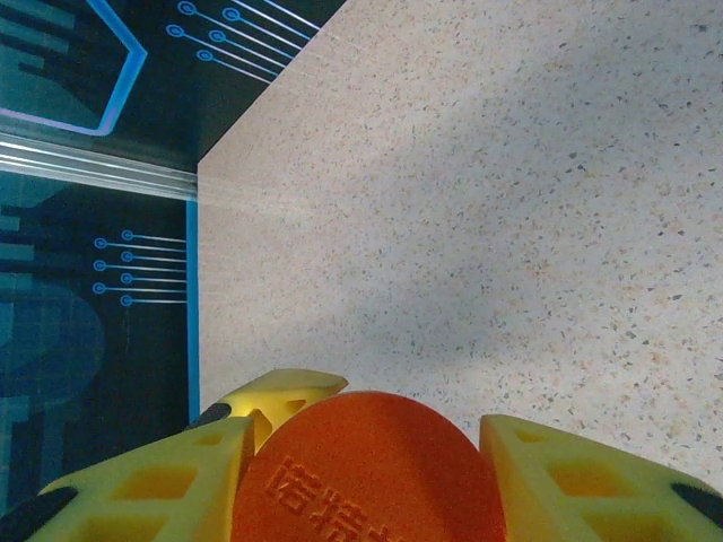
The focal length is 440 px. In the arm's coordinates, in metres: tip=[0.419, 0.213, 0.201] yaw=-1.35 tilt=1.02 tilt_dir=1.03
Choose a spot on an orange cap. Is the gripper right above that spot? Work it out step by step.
Orange cap: pixel (367, 465)
Going straight down, the gripper lands at: (369, 439)
Error right in the image ≈ 0.009 m
Error up in the image ≈ -0.003 m
Image right, in the arm's axes = (cos(yaw), sin(yaw)) = (cos(-1.35), sin(-1.35)) = (0.219, -0.976)
Image up, in the arm's axes = (-sin(yaw), cos(yaw)) = (0.976, 0.219)
Move = error right × image right + error up × image up = 0.009 × (0.219, -0.976) + (-0.003) × (0.976, 0.219) = (-0.001, -0.009) m
Goal = tip + move = (0.419, 0.213) + (-0.001, -0.009) = (0.418, 0.204) m
Length of the move = √((-0.001)² + (-0.009)²) = 0.009 m
Lined up (within 0.02 m)? 0.009 < 0.02, so yes
